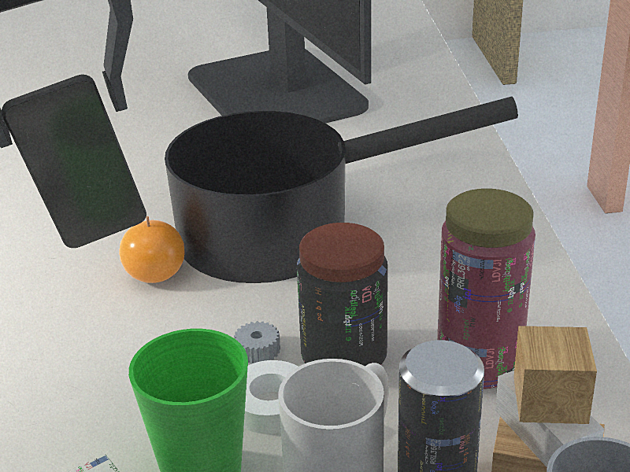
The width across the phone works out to 0.068 m.
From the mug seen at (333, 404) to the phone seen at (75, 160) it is 0.260 m.
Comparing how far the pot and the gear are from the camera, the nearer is the gear.
